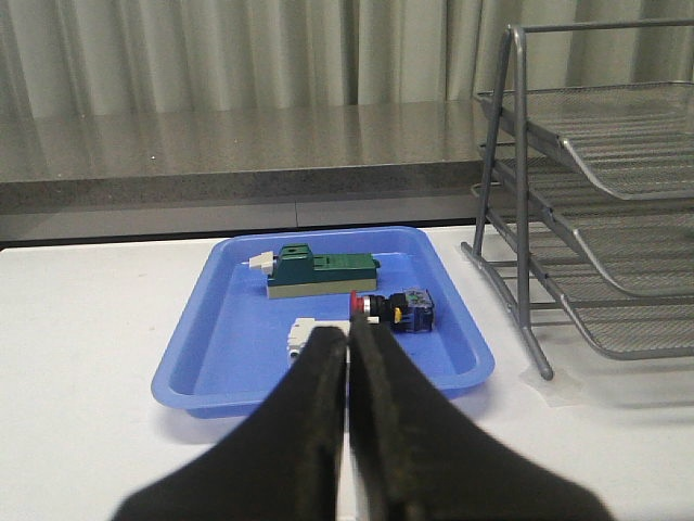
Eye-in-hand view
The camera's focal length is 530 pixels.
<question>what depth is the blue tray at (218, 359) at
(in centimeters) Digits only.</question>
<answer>47.5</answer>
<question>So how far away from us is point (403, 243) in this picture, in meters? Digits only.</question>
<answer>0.670</answer>
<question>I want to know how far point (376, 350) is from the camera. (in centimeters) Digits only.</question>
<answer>10.3</answer>
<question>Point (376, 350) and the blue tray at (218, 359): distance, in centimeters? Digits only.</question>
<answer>40.0</answer>
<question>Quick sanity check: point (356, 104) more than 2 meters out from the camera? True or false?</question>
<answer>False.</answer>
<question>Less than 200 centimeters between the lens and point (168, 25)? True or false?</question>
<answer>True.</answer>
